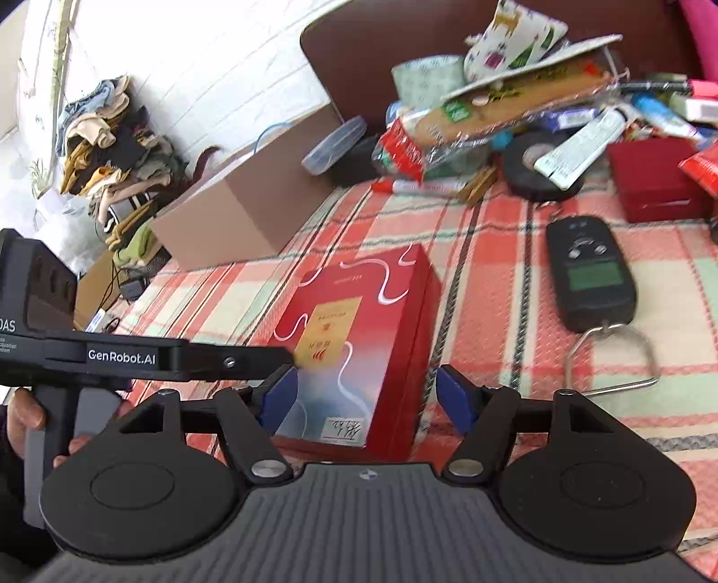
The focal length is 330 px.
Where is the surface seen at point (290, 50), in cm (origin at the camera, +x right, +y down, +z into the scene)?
(-13.1, -39.9, 44.4)

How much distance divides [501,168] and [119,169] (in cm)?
81.8

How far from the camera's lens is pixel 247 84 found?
0.52 metres

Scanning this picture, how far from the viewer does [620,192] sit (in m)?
0.19

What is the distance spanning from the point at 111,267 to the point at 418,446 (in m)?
1.25

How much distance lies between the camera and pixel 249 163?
37.5 cm

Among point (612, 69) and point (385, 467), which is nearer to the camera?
point (385, 467)

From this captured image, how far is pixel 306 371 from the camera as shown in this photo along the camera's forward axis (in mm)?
166

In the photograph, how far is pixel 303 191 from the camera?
449 millimetres

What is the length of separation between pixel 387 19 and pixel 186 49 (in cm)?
44.9

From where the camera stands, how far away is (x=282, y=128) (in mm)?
579

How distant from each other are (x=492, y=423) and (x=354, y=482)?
38 mm

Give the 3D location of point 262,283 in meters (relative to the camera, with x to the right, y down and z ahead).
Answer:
(-0.126, -0.007, 0.385)

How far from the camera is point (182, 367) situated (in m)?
0.13

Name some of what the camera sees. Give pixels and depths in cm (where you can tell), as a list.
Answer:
- black hanging scale [588,274]: 16.1 cm
- small dark red case [651,180]

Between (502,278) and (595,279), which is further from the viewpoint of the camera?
(502,278)

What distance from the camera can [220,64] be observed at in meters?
0.50

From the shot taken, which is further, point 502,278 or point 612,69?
point 612,69
